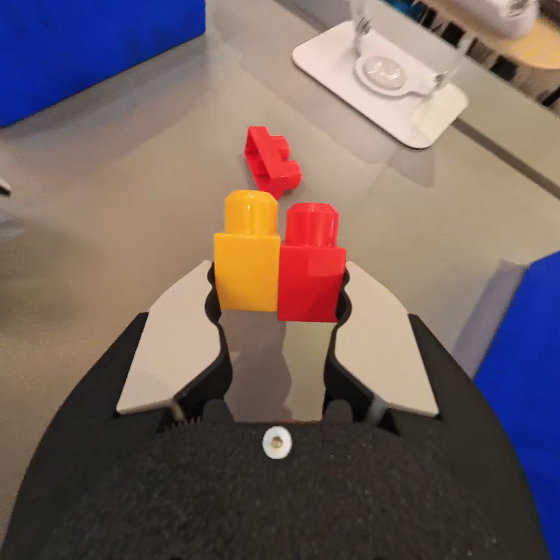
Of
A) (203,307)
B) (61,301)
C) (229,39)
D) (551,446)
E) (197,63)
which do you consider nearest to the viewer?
(203,307)

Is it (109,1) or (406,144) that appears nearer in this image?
(109,1)

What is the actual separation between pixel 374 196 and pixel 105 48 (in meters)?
0.317

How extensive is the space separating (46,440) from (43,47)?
12.69 inches

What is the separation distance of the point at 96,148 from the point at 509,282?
43.9cm

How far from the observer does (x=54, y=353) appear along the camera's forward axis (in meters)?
0.165

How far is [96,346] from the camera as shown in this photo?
17.0 centimetres

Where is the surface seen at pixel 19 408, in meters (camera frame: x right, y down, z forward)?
(-0.168, 0.083, 0.152)

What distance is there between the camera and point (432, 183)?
280 mm

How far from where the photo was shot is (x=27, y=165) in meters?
0.210

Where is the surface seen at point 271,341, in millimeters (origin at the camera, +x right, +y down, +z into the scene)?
(-7, 50, 191)

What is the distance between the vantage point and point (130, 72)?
0.267 meters

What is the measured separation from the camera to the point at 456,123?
1.072 ft

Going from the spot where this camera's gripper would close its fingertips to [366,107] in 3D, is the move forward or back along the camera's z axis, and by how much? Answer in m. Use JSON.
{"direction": "forward", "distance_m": 0.160}

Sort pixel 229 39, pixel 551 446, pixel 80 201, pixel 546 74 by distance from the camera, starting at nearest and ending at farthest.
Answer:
pixel 551 446 → pixel 80 201 → pixel 229 39 → pixel 546 74

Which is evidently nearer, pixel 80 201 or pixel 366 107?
pixel 80 201

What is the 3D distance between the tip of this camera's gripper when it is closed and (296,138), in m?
0.202

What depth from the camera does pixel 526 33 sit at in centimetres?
17.5

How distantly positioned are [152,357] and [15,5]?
0.990 feet

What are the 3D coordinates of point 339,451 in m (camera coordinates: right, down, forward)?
(0.012, 0.035, 0.048)

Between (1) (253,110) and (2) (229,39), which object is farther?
(2) (229,39)

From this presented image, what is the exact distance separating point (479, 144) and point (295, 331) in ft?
1.199

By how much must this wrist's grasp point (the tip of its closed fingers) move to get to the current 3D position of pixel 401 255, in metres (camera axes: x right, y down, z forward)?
(0.124, -0.015, 0.095)

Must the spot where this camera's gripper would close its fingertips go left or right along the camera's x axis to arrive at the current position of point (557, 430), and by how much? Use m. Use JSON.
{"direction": "right", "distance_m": 0.149}

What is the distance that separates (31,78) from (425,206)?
15.97 inches

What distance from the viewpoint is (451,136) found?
31.6cm

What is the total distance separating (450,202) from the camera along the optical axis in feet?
0.899
